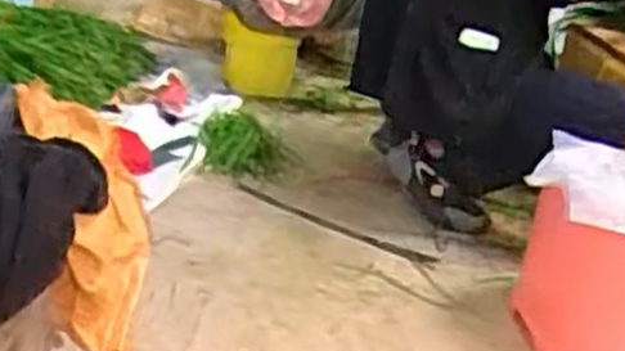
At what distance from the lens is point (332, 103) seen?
264.0 cm

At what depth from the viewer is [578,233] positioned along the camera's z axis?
2.067 meters

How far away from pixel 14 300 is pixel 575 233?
51.74 inches

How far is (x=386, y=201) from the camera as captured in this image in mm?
2064

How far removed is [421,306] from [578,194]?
1.387 feet

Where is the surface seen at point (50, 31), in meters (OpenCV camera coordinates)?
(-0.677, -0.371, 2.557)

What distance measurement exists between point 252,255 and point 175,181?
35.9cm

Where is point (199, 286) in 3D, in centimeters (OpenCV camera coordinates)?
(-19.6, 19.1, 176.8)

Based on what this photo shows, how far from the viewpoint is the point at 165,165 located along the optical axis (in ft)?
7.106

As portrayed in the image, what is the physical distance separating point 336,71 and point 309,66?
0.246ft

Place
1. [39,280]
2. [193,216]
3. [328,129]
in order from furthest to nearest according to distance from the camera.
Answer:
[328,129] → [193,216] → [39,280]

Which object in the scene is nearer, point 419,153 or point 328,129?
point 419,153

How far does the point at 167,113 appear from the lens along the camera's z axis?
2.442m

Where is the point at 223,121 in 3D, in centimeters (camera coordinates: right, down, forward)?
(-21.2, -12.8, 238.0)

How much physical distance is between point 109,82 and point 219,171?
51.9 cm

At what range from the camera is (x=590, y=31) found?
223.1 cm

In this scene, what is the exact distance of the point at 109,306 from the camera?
122.8 centimetres

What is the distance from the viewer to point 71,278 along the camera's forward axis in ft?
3.958

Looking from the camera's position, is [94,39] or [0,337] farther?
[94,39]

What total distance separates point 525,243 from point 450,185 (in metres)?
0.181

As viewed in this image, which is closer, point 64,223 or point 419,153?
point 64,223

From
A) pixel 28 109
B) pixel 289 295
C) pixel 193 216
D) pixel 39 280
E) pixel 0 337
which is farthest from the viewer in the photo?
pixel 193 216

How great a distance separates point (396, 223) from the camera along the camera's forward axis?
6.699 feet
